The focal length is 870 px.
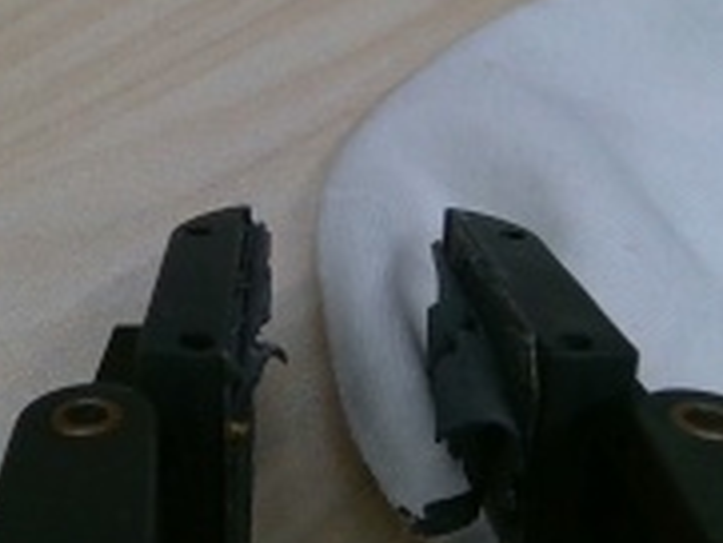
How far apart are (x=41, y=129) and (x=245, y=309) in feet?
0.181

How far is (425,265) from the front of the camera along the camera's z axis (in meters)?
0.102

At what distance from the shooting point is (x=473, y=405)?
82mm

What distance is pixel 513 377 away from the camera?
0.079 metres

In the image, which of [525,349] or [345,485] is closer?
[525,349]

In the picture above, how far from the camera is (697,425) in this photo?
0.071 meters

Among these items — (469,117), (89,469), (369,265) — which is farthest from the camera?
(469,117)

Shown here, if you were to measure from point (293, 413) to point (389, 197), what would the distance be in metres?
0.029

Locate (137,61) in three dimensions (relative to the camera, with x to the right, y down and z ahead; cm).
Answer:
(-3.4, -3.2, 12.9)

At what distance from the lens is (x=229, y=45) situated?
133 mm

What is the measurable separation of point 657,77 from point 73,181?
3.58 inches

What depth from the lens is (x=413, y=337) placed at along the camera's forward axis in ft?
0.321

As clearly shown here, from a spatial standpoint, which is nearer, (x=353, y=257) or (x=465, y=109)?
(x=353, y=257)

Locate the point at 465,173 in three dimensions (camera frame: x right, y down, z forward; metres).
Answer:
(0.013, -0.012, 0.111)

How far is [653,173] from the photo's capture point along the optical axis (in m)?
0.132

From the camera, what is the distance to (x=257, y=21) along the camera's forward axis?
0.443 ft

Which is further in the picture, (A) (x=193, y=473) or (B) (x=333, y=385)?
(B) (x=333, y=385)

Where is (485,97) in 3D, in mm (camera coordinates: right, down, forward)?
(18, -26, 132)

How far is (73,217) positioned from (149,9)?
1.51 inches

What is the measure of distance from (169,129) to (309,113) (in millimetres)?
21

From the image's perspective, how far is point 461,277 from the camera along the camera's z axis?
9.5 centimetres

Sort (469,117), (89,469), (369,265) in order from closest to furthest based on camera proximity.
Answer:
(89,469), (369,265), (469,117)
